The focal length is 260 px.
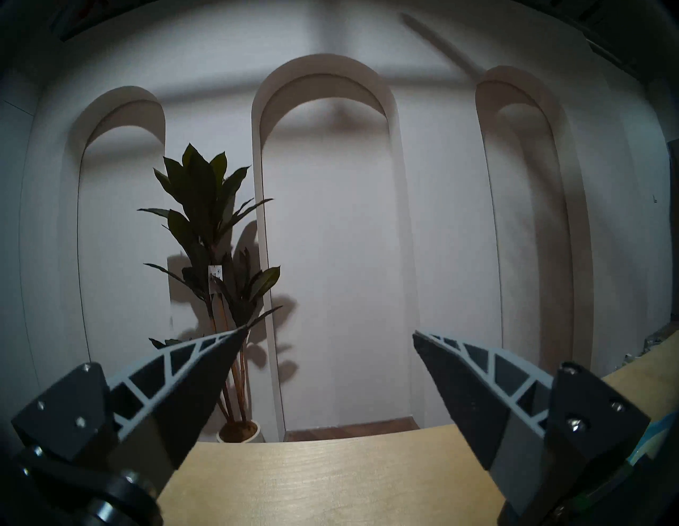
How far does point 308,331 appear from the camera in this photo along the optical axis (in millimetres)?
1508

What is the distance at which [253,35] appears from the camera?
1.303m

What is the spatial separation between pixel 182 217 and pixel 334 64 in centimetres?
125.2

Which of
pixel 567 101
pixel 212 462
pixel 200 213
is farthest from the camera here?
pixel 567 101

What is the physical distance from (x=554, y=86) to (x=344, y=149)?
5.354ft

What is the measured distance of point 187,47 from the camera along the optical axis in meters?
1.277

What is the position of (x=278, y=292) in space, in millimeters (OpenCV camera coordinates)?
(-333, 178, 1503)

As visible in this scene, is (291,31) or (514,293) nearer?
(291,31)

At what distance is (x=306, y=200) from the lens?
1.513m

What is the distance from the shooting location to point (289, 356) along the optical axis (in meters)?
1.501

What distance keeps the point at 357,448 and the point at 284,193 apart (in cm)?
139.0

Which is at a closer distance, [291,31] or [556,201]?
[291,31]

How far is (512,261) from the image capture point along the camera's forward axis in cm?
158.4

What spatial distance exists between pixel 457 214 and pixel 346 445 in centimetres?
131.9

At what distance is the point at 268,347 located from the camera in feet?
4.300

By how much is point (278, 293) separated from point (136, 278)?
88.5cm

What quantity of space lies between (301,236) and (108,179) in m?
1.322

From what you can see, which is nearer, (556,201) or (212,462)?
(212,462)

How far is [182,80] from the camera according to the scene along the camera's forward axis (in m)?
1.275

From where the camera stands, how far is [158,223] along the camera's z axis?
144.2 centimetres

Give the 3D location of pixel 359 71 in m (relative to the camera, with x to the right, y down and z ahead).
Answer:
(0.145, -1.137, 1.427)

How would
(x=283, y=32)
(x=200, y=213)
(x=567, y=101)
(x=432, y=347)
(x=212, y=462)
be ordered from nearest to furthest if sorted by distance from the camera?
(x=432, y=347)
(x=212, y=462)
(x=200, y=213)
(x=283, y=32)
(x=567, y=101)

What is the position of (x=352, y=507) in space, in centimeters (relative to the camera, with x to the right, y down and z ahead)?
(1.9, 26.5, 23.6)
